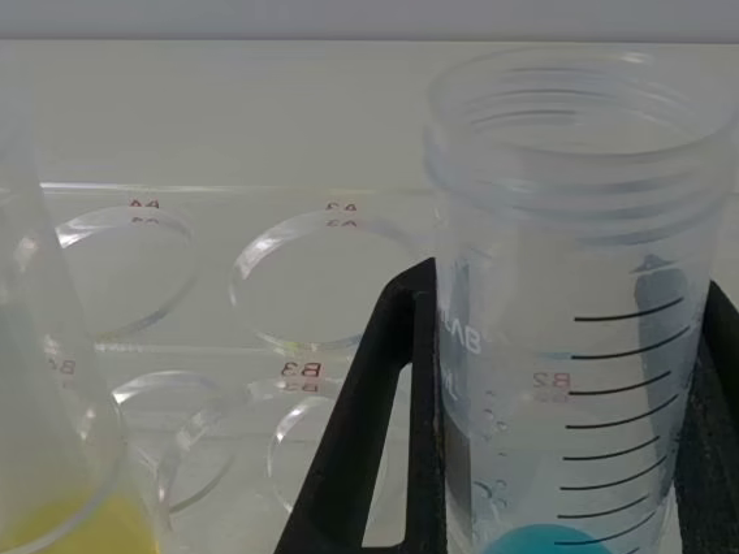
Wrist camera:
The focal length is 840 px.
- farthest of the point at <263, 401> and the point at <625, 33>: The point at <625, 33>
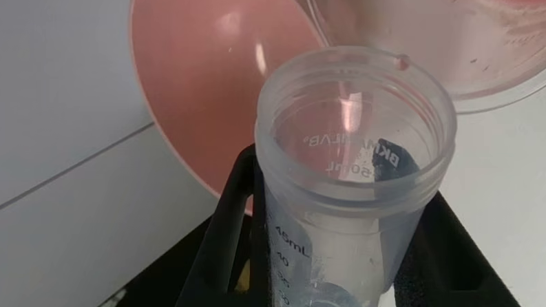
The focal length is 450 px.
- farthest of the point at <517, 65> and the point at <367, 8>: The point at <367, 8>
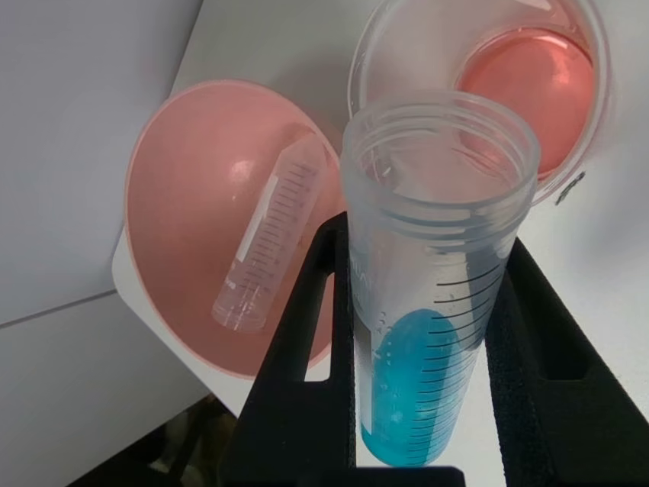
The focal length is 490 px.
- farthest of the point at <107, 81> and the point at <291, 441>: The point at <107, 81>
